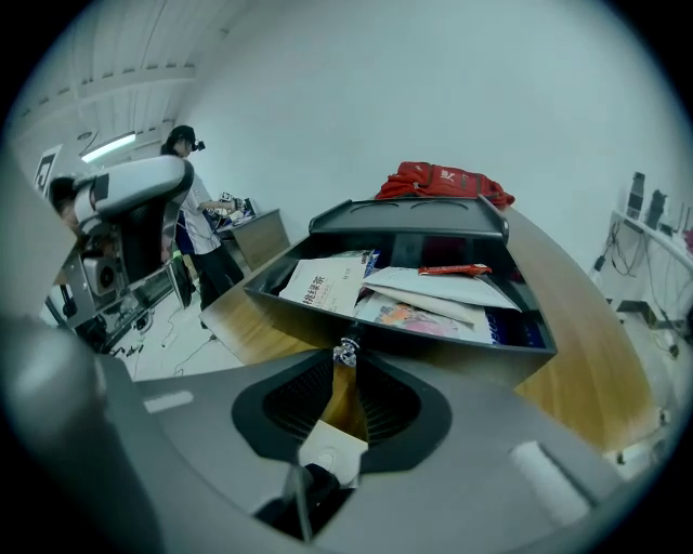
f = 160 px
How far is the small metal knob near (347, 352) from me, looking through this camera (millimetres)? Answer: Roughly 99 millimetres.
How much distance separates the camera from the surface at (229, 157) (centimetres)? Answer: Roughly 108.1 centimetres.
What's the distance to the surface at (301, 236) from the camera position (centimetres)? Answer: Roughly 125.5 centimetres.
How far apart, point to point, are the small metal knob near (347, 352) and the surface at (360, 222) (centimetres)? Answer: Roughly 14.7 centimetres.
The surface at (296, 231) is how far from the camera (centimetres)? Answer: Roughly 124.2 centimetres.
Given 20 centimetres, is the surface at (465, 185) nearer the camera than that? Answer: No.
